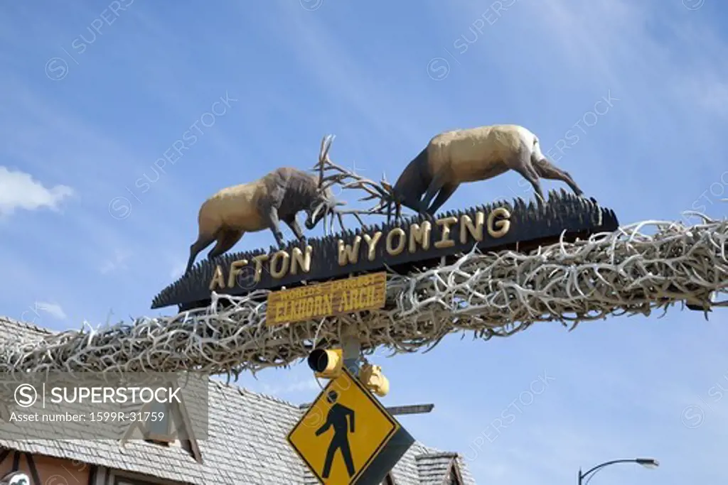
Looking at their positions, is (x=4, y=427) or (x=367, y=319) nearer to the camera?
(x=367, y=319)

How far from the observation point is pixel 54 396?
11.6m

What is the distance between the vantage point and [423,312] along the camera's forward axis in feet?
26.2

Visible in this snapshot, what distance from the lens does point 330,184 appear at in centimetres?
1000

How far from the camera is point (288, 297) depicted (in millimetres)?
8727

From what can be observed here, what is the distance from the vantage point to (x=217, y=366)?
9.34 metres

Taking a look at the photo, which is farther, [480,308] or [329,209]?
[329,209]

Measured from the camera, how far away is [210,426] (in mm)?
19344

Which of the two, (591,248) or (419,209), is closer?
(591,248)

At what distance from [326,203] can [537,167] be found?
2277mm

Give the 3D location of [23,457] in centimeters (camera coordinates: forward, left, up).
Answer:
(1527, 510, -323)

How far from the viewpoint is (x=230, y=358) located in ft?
30.1

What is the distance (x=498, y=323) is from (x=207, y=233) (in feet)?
13.2

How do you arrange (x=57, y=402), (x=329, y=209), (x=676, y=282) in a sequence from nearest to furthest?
(x=676, y=282) → (x=329, y=209) → (x=57, y=402)

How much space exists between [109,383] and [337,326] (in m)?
2.87

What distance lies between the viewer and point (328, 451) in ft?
24.7

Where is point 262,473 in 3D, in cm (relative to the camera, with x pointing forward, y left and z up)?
(1952, 194, -443)

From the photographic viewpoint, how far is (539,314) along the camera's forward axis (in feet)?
24.9

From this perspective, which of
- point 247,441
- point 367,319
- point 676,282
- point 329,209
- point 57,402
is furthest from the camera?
point 247,441

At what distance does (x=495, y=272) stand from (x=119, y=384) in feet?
14.1

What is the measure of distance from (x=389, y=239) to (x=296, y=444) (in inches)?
77.7

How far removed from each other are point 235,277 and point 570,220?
3350 mm

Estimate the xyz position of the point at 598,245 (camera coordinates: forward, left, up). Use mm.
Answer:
(7375, -1696, -21)
